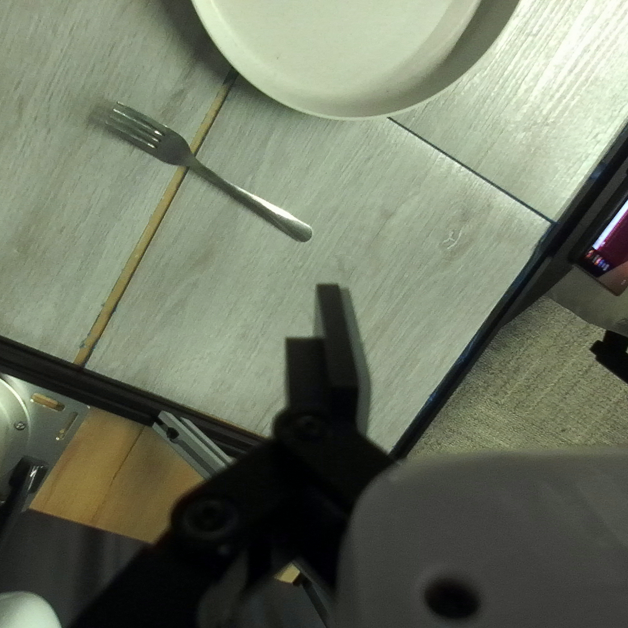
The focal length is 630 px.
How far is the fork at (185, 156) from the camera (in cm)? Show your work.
Actual size ≈ 17.8 cm
Edge pixels: (109, 112), (312, 230)
Apparent size = √((312 - 109)² + (230 - 112)²) = 235 px
Distance from the camera = focal length × actual size / apparent size = 630 × 17.8 / 235 = 47.7 cm
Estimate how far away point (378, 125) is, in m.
0.487
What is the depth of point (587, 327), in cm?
154.8
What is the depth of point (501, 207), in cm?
53.5
